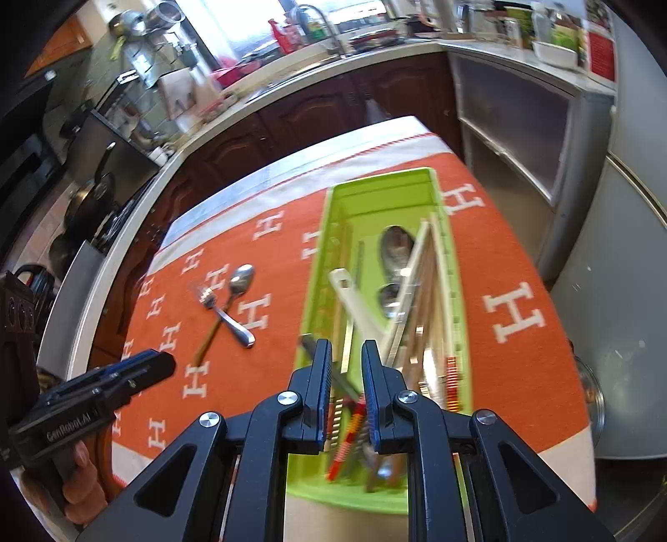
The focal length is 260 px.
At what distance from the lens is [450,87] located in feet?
2.312

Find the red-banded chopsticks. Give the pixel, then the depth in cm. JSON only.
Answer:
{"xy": [452, 383], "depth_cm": 16.6}

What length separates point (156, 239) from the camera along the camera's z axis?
633mm

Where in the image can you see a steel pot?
(594, 400)

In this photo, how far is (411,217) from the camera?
27.6 centimetres

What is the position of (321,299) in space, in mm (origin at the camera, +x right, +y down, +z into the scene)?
(-19, 11, 215)

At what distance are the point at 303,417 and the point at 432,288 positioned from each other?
169mm

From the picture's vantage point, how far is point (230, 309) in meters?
0.303

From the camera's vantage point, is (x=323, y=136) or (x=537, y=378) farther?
(x=323, y=136)

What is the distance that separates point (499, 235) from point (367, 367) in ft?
0.705

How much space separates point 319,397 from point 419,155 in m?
0.371

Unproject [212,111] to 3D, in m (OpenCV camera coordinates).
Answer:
(-0.651, -0.865, 0.918)

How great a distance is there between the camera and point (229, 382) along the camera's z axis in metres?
0.246

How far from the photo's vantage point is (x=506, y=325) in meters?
0.180

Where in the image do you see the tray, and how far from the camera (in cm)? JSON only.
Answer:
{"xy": [321, 267], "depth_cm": 22.7}

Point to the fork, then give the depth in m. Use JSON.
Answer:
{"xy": [227, 319], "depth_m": 0.289}

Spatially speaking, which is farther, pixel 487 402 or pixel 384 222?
pixel 384 222

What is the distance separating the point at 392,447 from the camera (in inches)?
2.59

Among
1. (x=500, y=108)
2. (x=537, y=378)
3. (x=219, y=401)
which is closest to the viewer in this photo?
(x=537, y=378)

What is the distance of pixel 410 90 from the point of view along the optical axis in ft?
2.397
